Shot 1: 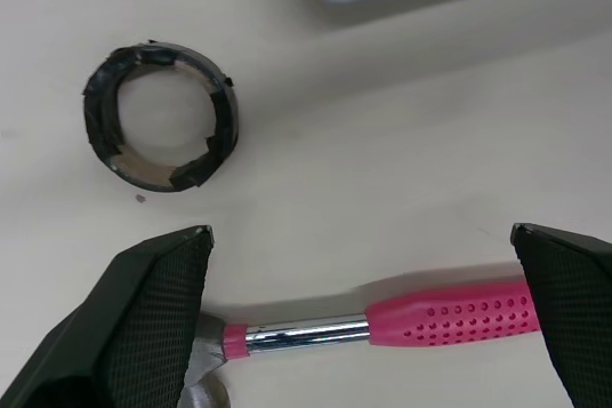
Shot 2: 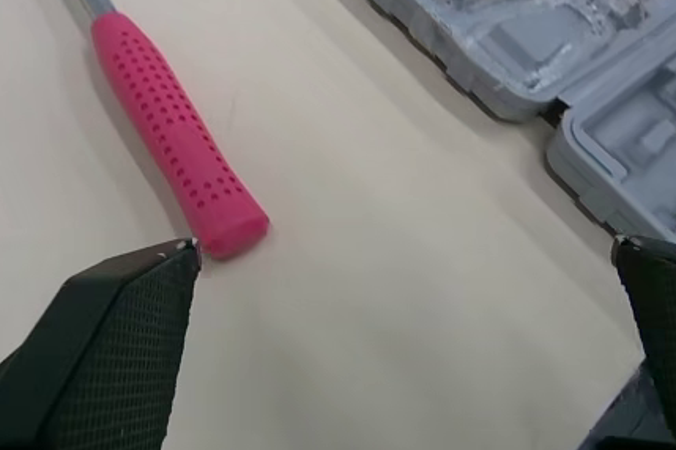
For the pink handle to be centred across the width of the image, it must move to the right.
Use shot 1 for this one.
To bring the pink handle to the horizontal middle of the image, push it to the left.
